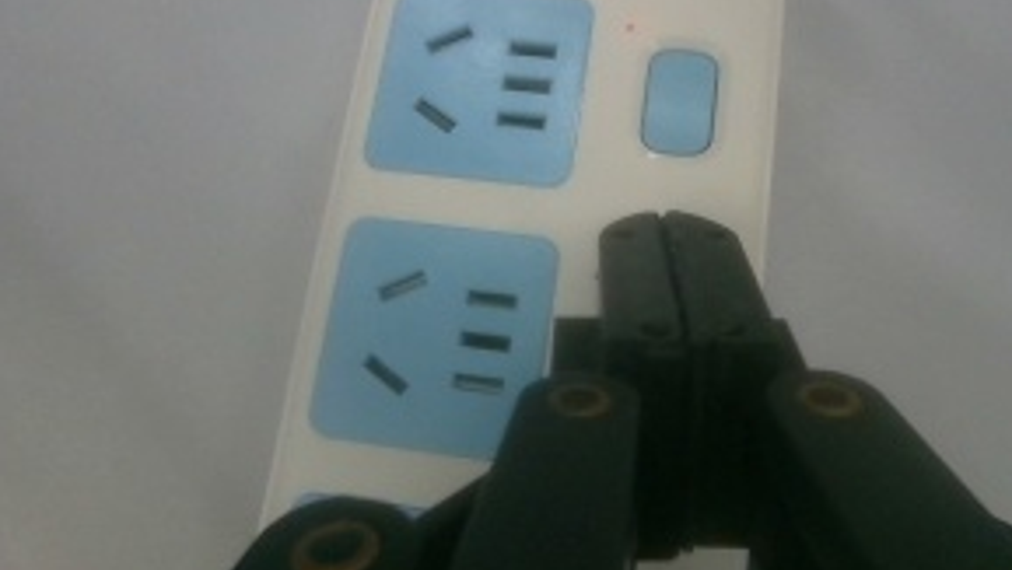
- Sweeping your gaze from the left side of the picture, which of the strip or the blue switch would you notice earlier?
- The strip
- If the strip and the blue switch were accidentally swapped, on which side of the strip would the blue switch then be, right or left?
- Left
